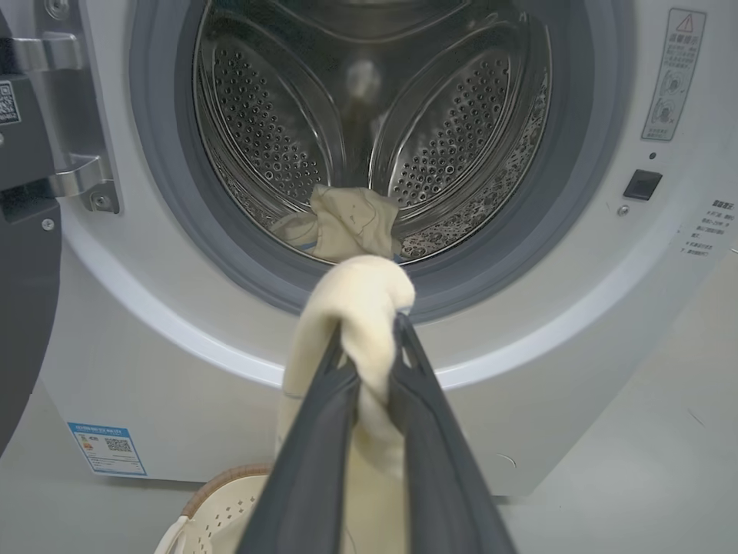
<question>Next, the distance between the steel drum located at (450, 131) and the surface at (101, 77).</question>
<answer>19.8 inches.</answer>
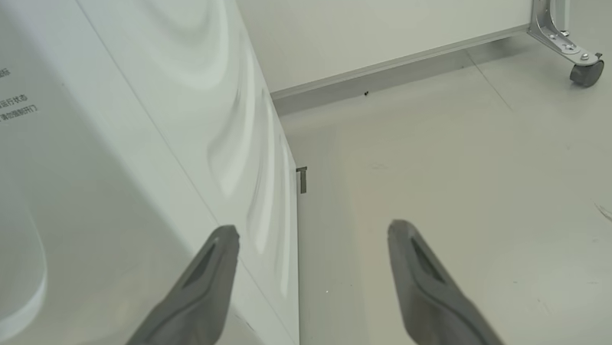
<question>Next, the distance between the caster located at (585, 70) and the surface at (236, 90).</question>
<answer>24.9 inches.</answer>
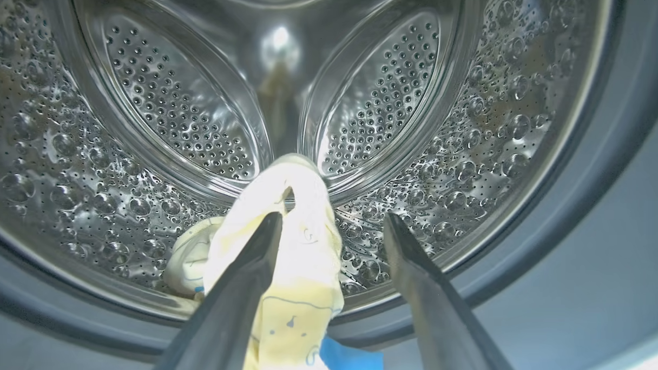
<question>Next, the distance between the surface at (458, 30) and the steel drum located at (175, 112).</question>
<answer>16.5 inches.</answer>
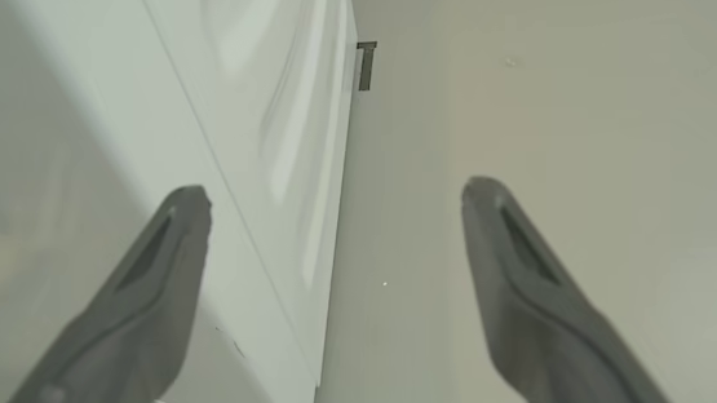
<question>Next, the distance between the surface at (563, 88) and the surface at (415, 97).</question>
<answer>5.2 inches.</answer>
